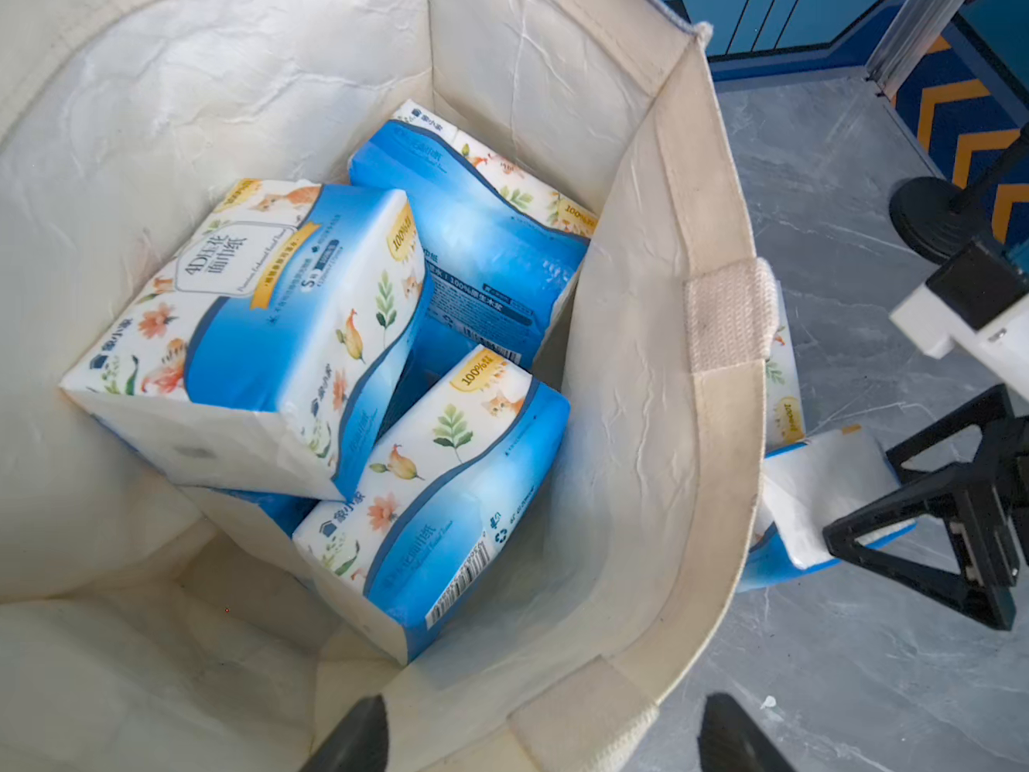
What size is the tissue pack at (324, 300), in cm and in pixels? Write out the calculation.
Physical span ≈ 15.8 cm
Edges: (169, 478), (409, 205)
Apparent span = √((409 − 169)² + (478 − 205)²) = 363 px
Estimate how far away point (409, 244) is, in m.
0.261
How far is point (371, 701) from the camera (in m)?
0.093
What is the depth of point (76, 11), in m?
0.181
